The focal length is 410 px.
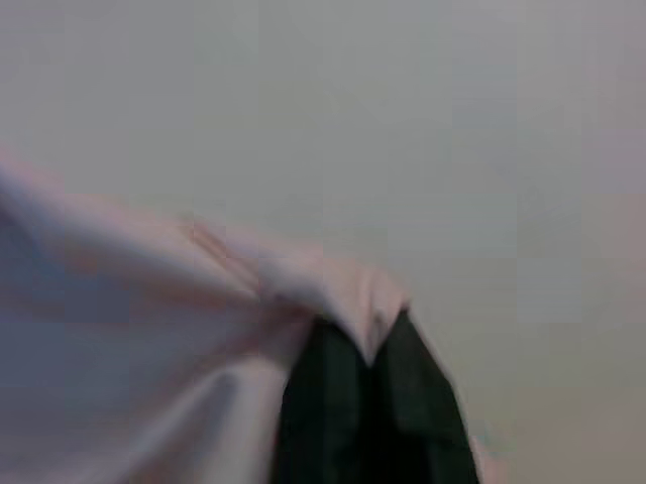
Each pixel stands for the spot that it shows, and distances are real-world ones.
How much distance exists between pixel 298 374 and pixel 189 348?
33 mm

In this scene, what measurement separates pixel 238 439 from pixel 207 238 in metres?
0.045

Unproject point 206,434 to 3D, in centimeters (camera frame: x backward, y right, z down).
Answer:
(-7.9, -2.3, 3.8)

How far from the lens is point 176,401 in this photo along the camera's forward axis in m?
0.088

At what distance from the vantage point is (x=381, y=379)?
69 millimetres

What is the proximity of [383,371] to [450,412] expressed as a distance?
0.012 metres

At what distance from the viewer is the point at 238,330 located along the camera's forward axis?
8.9cm

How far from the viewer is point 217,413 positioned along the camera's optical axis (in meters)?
0.080

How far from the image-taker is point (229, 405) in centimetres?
8.0

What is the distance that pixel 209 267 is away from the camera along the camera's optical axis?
0.092 meters

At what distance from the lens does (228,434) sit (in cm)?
7.6

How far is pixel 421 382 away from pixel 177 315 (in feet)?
0.184

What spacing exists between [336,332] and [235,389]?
0.025m

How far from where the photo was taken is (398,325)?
0.076 m

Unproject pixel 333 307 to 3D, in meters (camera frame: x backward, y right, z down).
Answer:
(-0.077, 0.001, 0.013)

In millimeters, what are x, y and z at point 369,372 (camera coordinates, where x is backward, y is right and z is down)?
(-72, 8, 23)

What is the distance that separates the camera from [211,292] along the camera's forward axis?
9.1 centimetres
